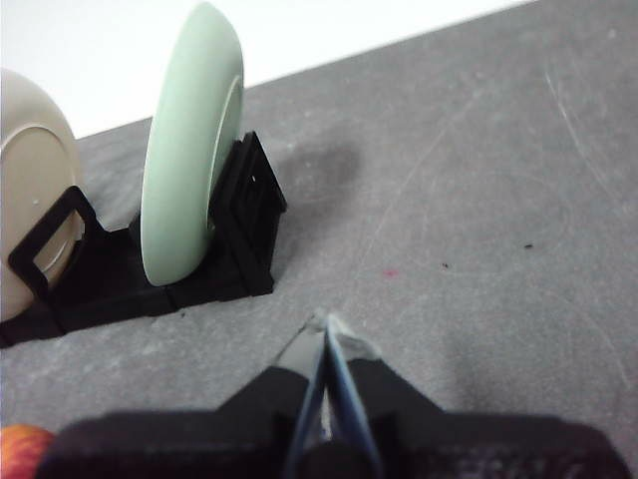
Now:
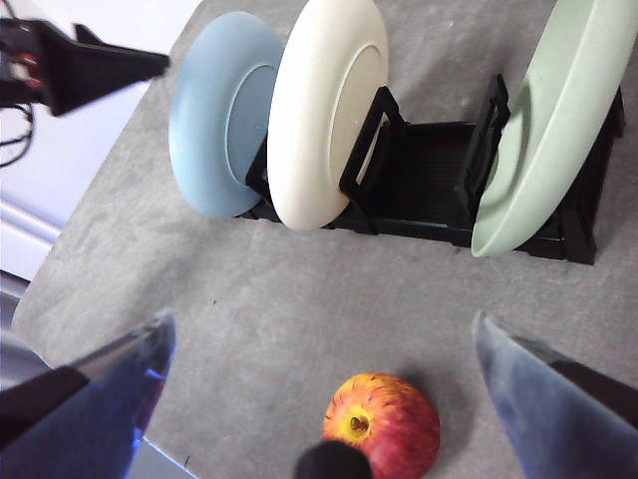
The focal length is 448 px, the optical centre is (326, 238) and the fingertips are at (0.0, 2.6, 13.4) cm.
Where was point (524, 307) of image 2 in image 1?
[216, 344]
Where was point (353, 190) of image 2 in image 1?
[31, 274]
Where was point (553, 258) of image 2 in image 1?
[240, 298]
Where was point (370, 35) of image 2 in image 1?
[42, 118]
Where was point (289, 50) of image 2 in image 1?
out of view
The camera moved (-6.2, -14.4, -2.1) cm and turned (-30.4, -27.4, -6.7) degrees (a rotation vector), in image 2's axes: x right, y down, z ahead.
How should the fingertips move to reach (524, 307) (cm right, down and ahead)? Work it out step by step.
Match in image 1: (216, 344)
Lens distortion: small
Without the rotation = (216, 344) rotated by (30.4, 27.4, 6.7) degrees = (442, 95)
Disparity in y = 95 - 307 = -212 px
Pixels from centre = 95 - 238 = -143 px
Depth = (focal length * move down - pixels from centre * move ahead) / disparity = (448 * (-14.4) - (-143) * (-2.1)) / (-212) = (-6451.2 - 300.3) / (-212) = -6751.5 / (-212) = 31.8 cm
Right of the camera: about 13.9 cm
Down from the camera: about 4.9 cm
From the fingertips = (right, down, depth) - fingertips = (13.9, 4.9, 31.8) - (0.0, 2.6, 13.4) = (13.9, 2.3, 18.4) cm
Is that point where the fingertips would close? no
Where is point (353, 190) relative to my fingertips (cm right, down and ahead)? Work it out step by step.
Match in image 1: (31, 274)
Lens distortion: small
Without the rotation = (31, 274) rotated by (30.4, 27.4, 6.7) degrees = (278, 11)
Disparity in y = 11 - 190 = -179 px
Pixels from centre = 11 - 238 = -227 px
Depth = (focal length * move down - pixels from centre * move ahead) / disparity = (448 * (-14.4) - (-227) * (-2.1)) / (-179) = (-6451.2 - 476.7) / (-179) = -6927.9 / (-179) = 38.7 cm
Right of the camera = (x - centre x) * depth / focal length = (353 - 326) * 38.7 / 448 = 2.3 cm
Down from the camera = (y - centre y) * depth / focal length = (190 - 238) * 38.7 / 448 = -4.1 cm
From the fingertips = (right, down, depth) - fingertips = (2.3, -4.1, 38.7) - (0.0, 2.6, 13.4) = (2.3, -6.7, 25.3) cm
Is that point where the fingertips would close? no
